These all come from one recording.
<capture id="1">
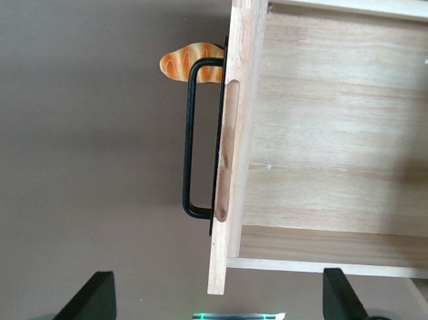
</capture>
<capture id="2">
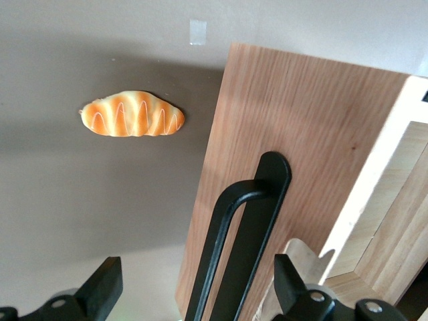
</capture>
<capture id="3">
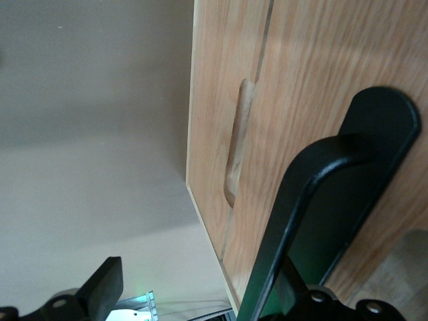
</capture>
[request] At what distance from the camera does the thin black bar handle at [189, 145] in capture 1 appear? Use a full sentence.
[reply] The range from the camera to the thin black bar handle at [189, 145] in capture 1 is 35.5 centimetres.
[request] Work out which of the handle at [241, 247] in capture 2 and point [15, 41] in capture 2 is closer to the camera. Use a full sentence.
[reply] For the handle at [241, 247] in capture 2 versus point [15, 41] in capture 2, closer to the camera is the handle at [241, 247] in capture 2.
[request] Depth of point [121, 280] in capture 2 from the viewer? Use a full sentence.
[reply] The photo places point [121, 280] in capture 2 at a depth of 14.8 centimetres.
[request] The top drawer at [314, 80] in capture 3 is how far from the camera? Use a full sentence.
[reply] From the lens, the top drawer at [314, 80] in capture 3 is about 13.5 centimetres away.
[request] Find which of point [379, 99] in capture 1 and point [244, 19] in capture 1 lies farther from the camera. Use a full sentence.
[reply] Seen from the camera, of point [379, 99] in capture 1 and point [244, 19] in capture 1 the further one is point [379, 99] in capture 1.
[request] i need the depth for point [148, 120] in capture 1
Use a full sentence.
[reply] Along the camera's viewing axis, point [148, 120] in capture 1 is 62.7 centimetres out.
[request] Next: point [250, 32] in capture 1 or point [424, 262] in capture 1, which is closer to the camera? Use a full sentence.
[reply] Of point [250, 32] in capture 1 and point [424, 262] in capture 1, the one in front from the camera's view is point [250, 32] in capture 1.
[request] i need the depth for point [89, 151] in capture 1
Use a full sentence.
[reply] From where the picture was taken, point [89, 151] in capture 1 is about 65.3 centimetres away.
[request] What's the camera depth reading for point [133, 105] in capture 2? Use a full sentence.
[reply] The estimated depth of point [133, 105] in capture 2 from the camera is 33.5 centimetres.
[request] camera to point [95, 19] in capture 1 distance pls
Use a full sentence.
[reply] The range from the camera to point [95, 19] in capture 1 is 57.0 centimetres.
